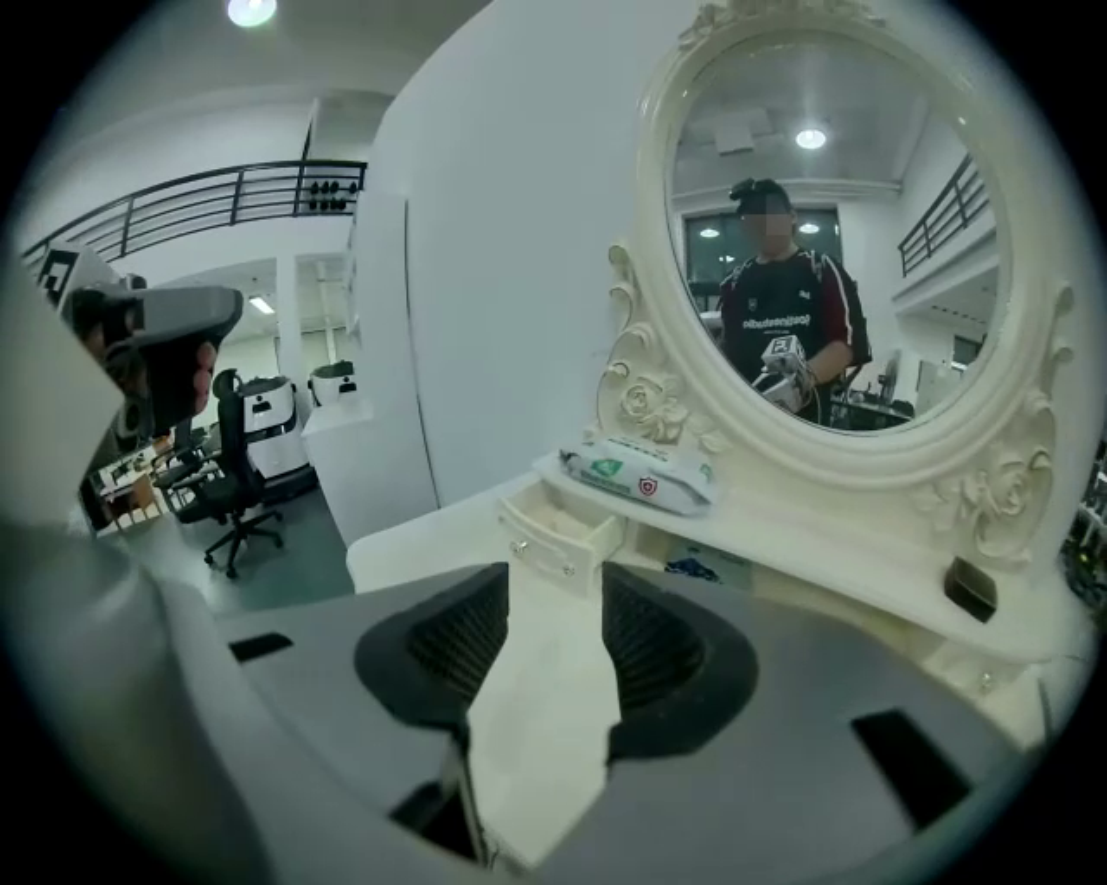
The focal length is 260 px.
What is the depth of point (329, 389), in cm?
187.6
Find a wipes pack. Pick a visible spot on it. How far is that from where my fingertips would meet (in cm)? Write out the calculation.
Where the fingertips would meet: at (534, 561), depth: about 10.7 cm
Wipes pack: at (635, 474), depth: about 26.9 cm
Forward = object depth - fingertip depth = 26.9 - 10.7 = 16.2 cm
Right of the fingertips: about 9.7 cm
Down from the fingertips: about -1.5 cm
Total distance = sqrt(forward^2 + right^2 + down^2) = sqrt(16.2^2 + 9.7^2 + (-1.5)^2) = 18.9 cm
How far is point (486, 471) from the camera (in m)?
0.896
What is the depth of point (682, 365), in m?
0.306
